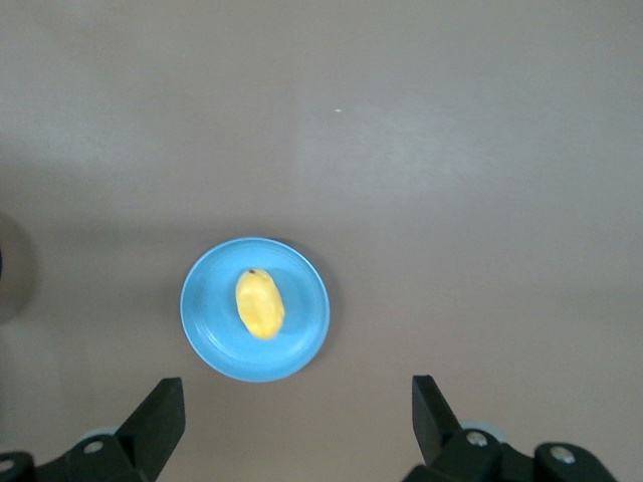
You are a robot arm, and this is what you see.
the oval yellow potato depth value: 46.3 centimetres
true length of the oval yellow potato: 8.7 centimetres
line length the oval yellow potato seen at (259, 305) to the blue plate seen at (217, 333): 10.9 centimetres
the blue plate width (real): 19.5 centimetres
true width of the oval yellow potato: 5.3 centimetres
